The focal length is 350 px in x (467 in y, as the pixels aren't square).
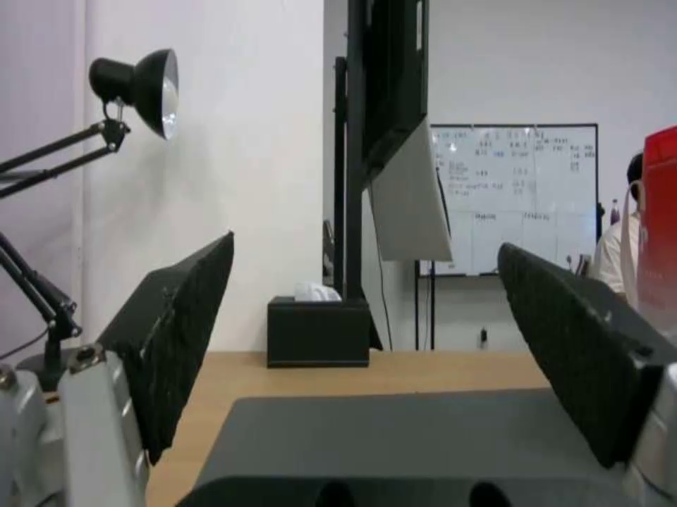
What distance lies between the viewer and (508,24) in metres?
2.924

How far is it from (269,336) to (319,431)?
0.262 m

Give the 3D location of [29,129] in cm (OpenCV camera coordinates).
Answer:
(-64.2, -20.0, 71.8)

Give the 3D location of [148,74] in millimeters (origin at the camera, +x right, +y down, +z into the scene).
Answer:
(-330, -241, 602)

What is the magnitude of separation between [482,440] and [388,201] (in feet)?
5.204

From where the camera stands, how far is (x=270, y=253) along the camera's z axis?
78.7 centimetres

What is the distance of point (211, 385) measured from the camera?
0.572 m

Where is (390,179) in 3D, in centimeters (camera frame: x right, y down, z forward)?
(29.7, -31.3, 186.7)

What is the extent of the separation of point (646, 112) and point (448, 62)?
70.15 inches

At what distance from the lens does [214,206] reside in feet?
2.559

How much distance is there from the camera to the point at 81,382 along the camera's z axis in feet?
0.226

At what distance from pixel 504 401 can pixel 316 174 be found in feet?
1.681

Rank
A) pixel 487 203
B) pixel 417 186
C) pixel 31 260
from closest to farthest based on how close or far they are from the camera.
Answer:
pixel 31 260 < pixel 417 186 < pixel 487 203

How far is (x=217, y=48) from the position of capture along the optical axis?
2.561ft

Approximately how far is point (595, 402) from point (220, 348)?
0.773 meters

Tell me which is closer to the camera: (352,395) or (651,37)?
(352,395)

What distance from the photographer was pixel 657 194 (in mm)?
390

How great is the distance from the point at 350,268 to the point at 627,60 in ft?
11.419

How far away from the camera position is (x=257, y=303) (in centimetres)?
78.3

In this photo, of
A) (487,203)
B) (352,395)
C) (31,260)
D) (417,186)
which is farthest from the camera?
(487,203)

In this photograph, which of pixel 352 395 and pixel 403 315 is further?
pixel 403 315

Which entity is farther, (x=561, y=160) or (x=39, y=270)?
(x=561, y=160)

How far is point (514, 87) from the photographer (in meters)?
2.900
